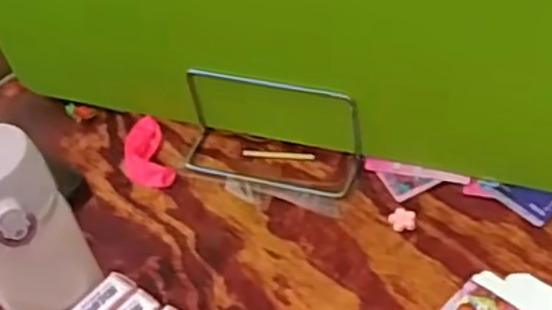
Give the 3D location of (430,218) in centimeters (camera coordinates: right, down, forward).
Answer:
(12.3, 5.1, 61.6)

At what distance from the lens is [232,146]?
2.305 ft

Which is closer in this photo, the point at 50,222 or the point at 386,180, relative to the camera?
the point at 50,222

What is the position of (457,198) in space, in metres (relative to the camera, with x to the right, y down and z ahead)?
(0.148, 0.035, 0.630)

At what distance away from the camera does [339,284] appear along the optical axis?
0.591m

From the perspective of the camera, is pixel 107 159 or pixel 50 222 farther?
pixel 107 159

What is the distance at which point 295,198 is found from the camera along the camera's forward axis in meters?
0.655

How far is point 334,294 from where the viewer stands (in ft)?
1.926

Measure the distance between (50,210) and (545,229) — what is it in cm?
36.6

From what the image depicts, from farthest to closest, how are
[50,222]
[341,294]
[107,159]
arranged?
[107,159], [341,294], [50,222]

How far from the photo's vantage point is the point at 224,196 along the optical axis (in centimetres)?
66.3

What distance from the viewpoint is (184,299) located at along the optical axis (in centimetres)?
59.9

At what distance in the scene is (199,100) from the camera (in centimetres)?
68.4

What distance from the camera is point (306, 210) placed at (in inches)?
25.40

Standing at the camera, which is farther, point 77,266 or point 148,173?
point 148,173

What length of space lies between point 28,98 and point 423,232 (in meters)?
0.412

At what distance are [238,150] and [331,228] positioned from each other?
0.403 ft

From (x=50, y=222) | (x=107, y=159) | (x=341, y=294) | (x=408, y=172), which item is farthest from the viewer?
(x=107, y=159)

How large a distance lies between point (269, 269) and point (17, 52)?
331mm

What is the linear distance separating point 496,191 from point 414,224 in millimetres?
72

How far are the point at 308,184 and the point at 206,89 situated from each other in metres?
0.119

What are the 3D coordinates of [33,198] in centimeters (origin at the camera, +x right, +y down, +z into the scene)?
(-14.3, 2.6, 46.5)

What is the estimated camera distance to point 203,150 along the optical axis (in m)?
0.704
